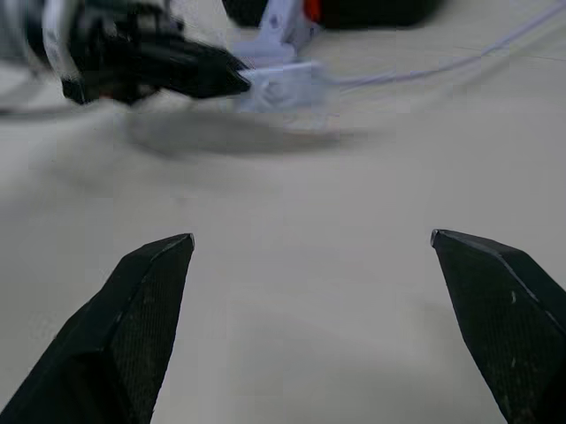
Prompt: How far apart are point <216, 155> and point <303, 76> in real space, point to point?
a) 7.9 cm b) 5.5 cm
Response: a)

Prompt: In this picture, how far from the camera is point <303, 76>?
a) 48.6 cm b) 21.1 cm c) 32.0 cm
Response: b)

Prompt: Say the depth of point <306, 95>.
a) 21.9 cm b) 41.9 cm
Response: a)

